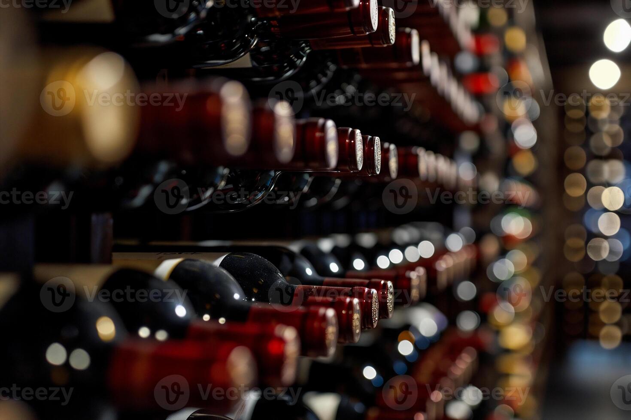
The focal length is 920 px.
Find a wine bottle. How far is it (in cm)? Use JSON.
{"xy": [276, 272], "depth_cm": 64.9}
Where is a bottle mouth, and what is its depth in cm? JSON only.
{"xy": [235, 118], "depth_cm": 41.3}
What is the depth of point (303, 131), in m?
0.489
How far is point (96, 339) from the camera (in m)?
0.448
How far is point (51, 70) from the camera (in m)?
0.417
